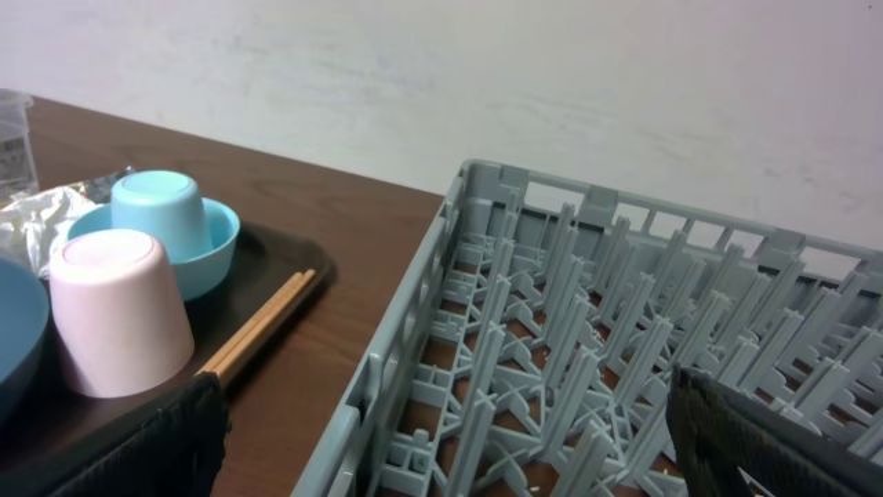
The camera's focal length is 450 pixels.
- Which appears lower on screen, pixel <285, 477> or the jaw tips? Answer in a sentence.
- In the photo, pixel <285, 477> appears lower than the jaw tips.
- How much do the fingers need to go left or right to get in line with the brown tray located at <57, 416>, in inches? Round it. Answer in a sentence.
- The left/right displacement of the brown tray located at <57, 416> relative to the tool tip is 9 in left.
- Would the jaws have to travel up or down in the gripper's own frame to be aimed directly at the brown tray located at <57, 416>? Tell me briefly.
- It's down in the gripper's frame.
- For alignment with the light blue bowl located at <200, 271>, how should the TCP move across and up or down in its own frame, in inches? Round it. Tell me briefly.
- It's 7 in left and 3 in down.
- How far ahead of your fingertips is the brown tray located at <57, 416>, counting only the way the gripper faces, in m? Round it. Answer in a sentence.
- The remaining forward travel before the fingers are even with the brown tray located at <57, 416> is 0.12 m.
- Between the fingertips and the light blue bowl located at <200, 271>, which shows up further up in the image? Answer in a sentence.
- In the image, the light blue bowl located at <200, 271> appears further up.
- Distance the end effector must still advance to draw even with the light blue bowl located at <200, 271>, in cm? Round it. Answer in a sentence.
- The axial distance from the jaws to the light blue bowl located at <200, 271> is 23 cm.
